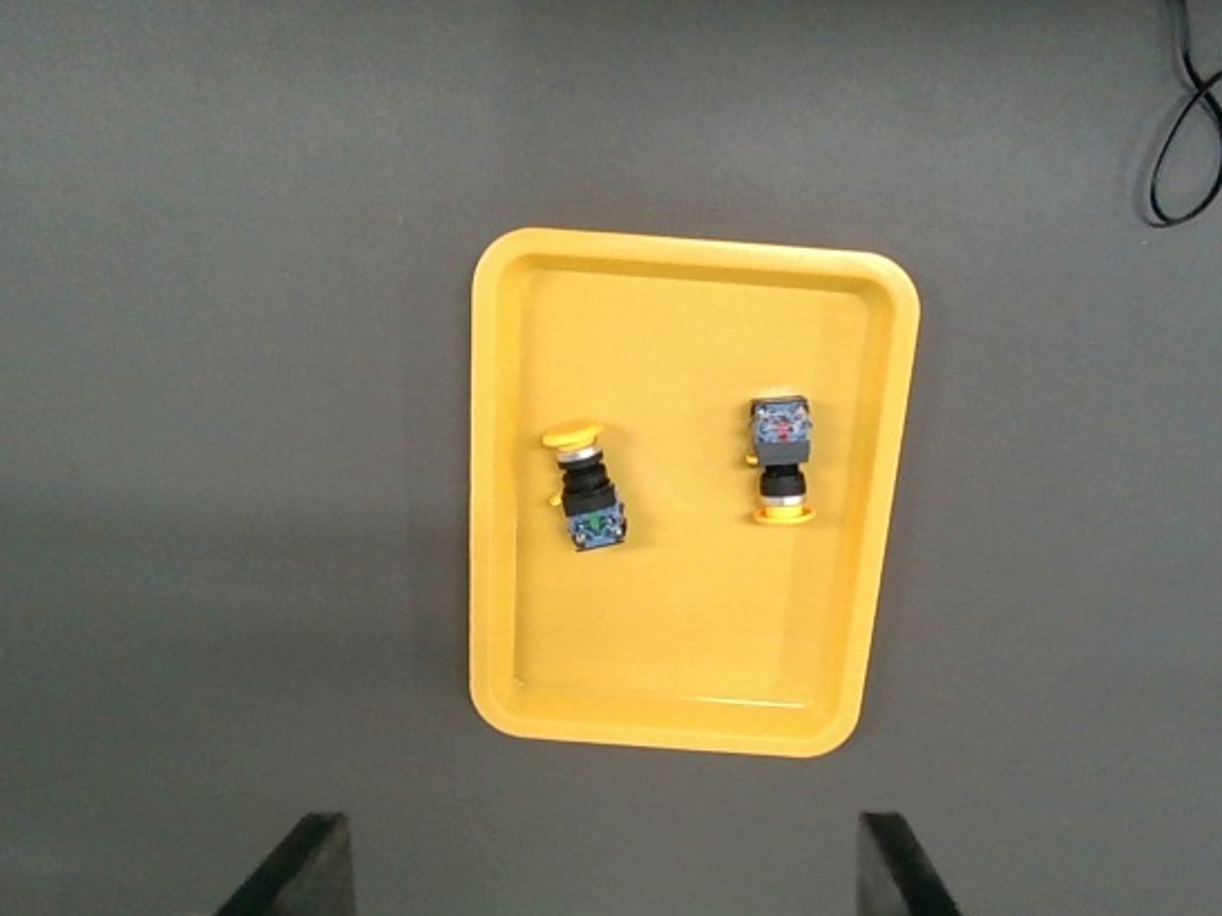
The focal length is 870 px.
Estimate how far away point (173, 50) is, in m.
0.505
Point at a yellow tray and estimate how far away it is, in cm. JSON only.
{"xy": [684, 651], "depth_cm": 60.4}
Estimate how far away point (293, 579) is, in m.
0.599
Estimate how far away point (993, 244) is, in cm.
52.0
